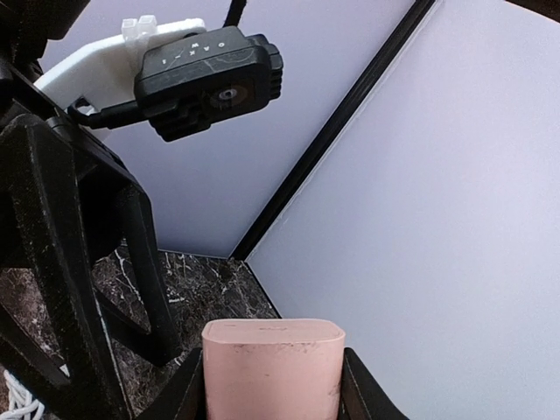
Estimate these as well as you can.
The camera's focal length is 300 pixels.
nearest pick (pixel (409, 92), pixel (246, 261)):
pixel (409, 92)
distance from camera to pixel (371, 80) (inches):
25.3
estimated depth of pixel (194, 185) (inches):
24.4
